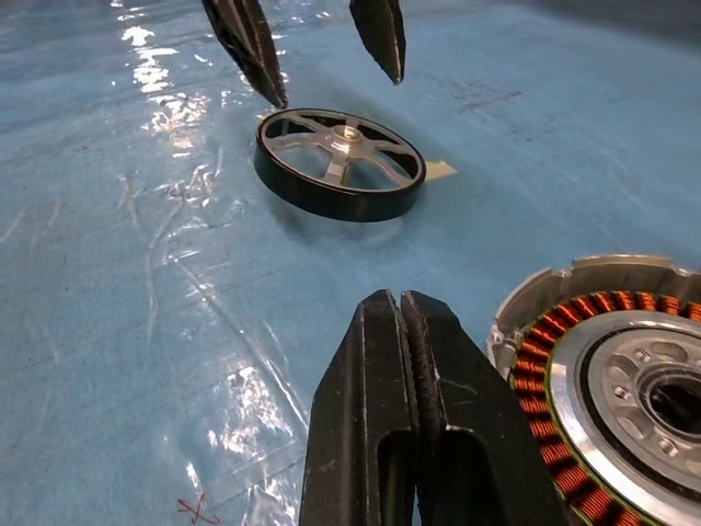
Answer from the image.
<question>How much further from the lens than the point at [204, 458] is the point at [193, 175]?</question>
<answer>~11.7 centimetres</answer>
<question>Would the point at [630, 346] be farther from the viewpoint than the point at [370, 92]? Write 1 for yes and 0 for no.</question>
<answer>0</answer>
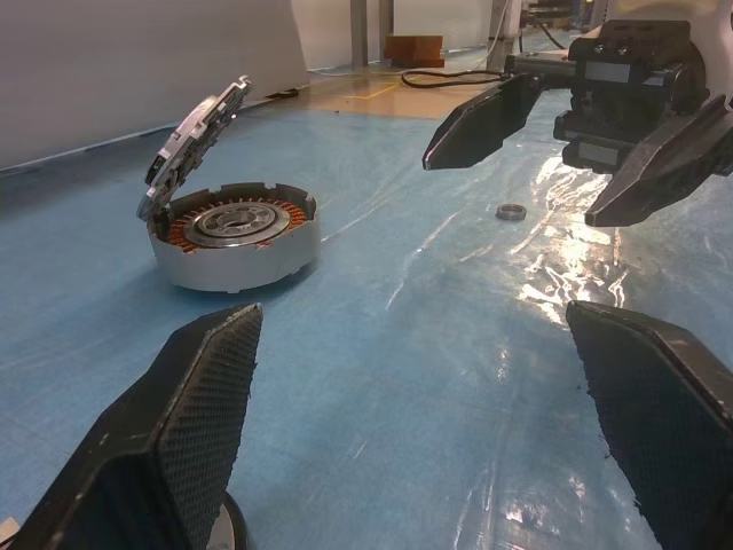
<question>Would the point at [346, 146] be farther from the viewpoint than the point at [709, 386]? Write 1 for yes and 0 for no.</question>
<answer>1</answer>
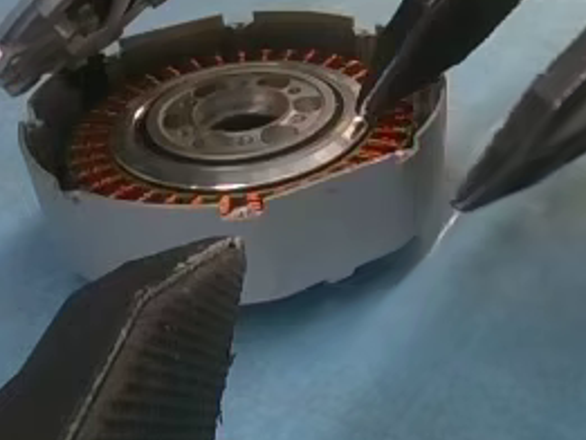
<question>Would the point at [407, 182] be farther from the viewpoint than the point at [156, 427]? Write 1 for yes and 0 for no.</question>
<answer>1</answer>
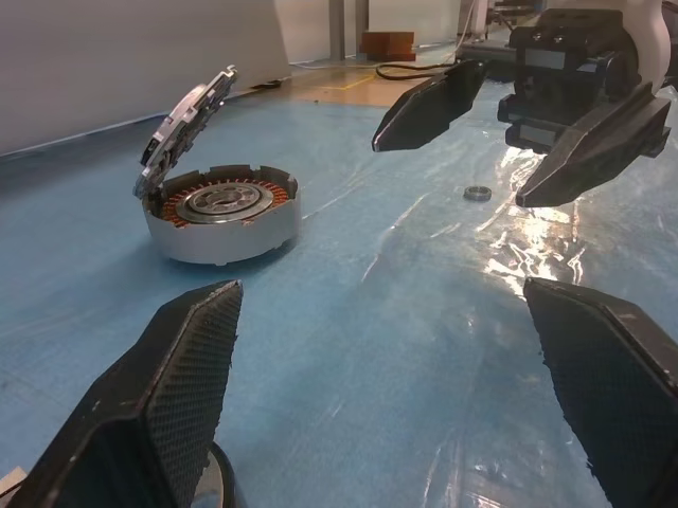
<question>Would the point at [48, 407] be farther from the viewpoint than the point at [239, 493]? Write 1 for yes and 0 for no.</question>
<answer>1</answer>
